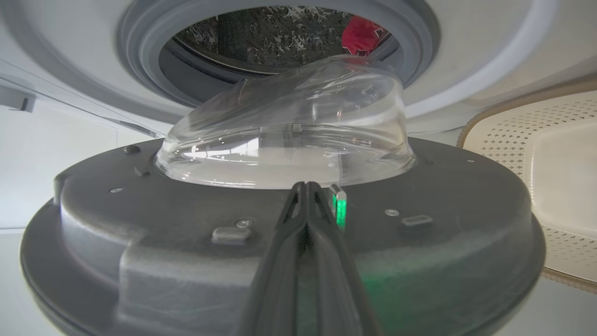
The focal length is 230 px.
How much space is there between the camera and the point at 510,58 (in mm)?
172

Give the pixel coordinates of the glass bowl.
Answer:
(285,126)

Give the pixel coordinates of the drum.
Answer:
[261, 33]

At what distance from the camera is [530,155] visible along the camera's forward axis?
1.122 feet

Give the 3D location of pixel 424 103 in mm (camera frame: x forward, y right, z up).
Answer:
(310, 173, 83)

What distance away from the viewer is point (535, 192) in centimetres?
37.7

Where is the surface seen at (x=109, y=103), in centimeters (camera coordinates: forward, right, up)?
(28.9, -24.2, 7.9)

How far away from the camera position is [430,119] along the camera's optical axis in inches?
15.03

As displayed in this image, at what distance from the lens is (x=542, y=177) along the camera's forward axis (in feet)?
1.19

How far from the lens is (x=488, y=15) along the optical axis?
0.439 feet

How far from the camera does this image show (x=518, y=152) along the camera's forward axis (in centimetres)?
34.5

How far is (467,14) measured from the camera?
13.5 centimetres

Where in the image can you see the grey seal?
(139, 55)
